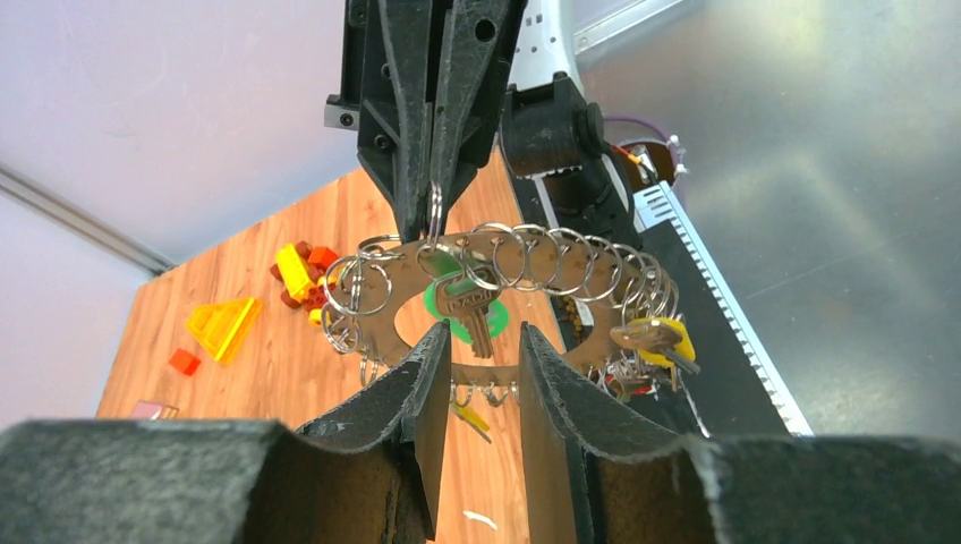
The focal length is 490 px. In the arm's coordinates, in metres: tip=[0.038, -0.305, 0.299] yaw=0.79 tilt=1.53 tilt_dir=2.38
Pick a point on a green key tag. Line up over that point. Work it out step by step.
Green key tag: at (499, 316)
Spot straight below the gripper: (659, 506)
Offset right in the image ≈ -0.003 m
Offset up in the image ≈ 0.016 m
Image right, in the arm's axes = (cos(yaw), sin(yaw)) = (cos(0.79), sin(0.79)) = (0.704, 0.710)
Image up, in the arm's axes = (-sin(yaw), cos(yaw)) = (-0.710, 0.704)
Move = offset right · image right + offset up · image up = -0.003 · (0.704, 0.710) + 0.016 · (-0.710, 0.704) = (-0.013, 0.009) m
New position = tip + move = (0.038, -0.305) + (-0.013, 0.009) = (0.025, -0.296) m
Distance to move = √((-0.013)² + 0.009²) = 0.016 m
Lined up before moving (within 0.02 m)? 0.016 < 0.02, so yes
